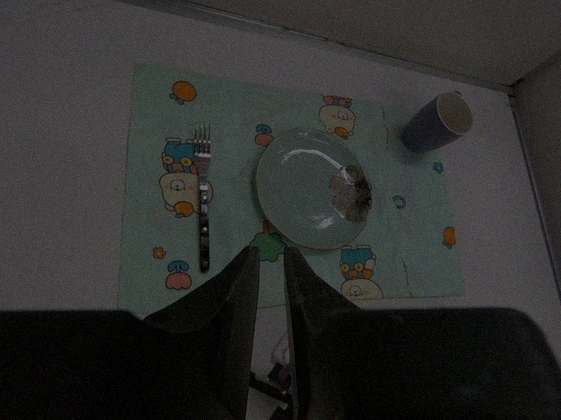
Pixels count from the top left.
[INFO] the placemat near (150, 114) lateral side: left
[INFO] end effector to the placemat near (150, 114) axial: 13.5 inches
